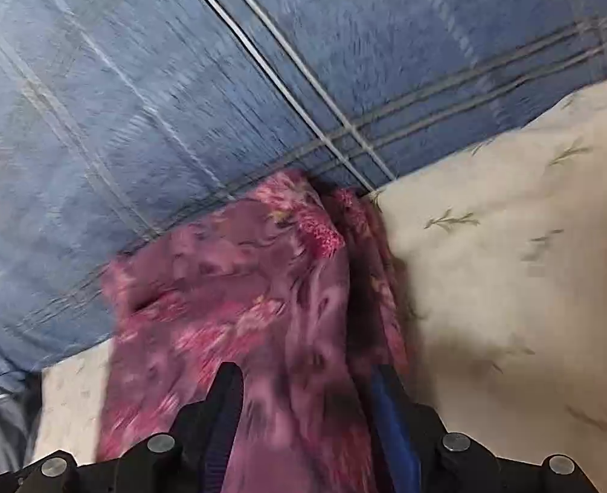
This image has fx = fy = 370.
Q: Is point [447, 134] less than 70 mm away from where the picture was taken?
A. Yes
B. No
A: B
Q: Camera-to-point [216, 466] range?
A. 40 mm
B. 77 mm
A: B
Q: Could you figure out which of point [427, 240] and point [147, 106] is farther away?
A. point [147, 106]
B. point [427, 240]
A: A
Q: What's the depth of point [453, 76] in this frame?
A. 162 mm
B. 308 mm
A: A
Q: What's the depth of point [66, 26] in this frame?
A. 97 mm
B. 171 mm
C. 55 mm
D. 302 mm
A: B
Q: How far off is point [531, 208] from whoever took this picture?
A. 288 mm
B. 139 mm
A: B
